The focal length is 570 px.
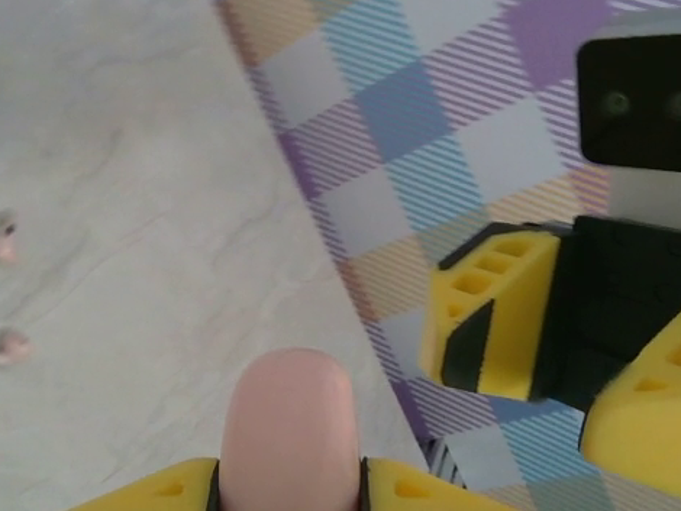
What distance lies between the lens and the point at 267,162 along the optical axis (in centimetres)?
59.7

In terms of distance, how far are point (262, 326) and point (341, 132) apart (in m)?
0.298

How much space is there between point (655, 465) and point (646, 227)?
8.8cm

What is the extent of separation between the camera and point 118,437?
31.8 centimetres

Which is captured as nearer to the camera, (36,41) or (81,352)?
(81,352)

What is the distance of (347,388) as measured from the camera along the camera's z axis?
8.6 cm

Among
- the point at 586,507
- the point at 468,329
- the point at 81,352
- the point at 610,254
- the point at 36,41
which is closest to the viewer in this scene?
the point at 468,329

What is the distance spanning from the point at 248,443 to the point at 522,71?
0.611 metres

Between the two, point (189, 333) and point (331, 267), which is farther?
point (331, 267)

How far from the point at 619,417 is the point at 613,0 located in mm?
563

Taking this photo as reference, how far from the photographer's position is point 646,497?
687mm

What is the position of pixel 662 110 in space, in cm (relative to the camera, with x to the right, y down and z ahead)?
(9.4, -4.2, 17.6)

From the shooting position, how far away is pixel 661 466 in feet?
0.410

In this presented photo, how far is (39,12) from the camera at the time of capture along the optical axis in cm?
38.4

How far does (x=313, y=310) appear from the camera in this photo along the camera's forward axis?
0.573 metres

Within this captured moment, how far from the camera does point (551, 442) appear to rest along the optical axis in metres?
0.706

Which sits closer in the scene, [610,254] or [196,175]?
[610,254]

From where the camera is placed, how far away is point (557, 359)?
0.209m

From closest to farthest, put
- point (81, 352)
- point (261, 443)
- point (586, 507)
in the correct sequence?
1. point (261, 443)
2. point (81, 352)
3. point (586, 507)

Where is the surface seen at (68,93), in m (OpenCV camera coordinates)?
(-0.188, -0.113, 0.381)

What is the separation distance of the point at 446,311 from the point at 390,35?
21.42 inches

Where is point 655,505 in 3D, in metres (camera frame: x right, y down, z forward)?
(0.367, 0.294, 0.686)

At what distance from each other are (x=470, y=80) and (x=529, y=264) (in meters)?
0.496
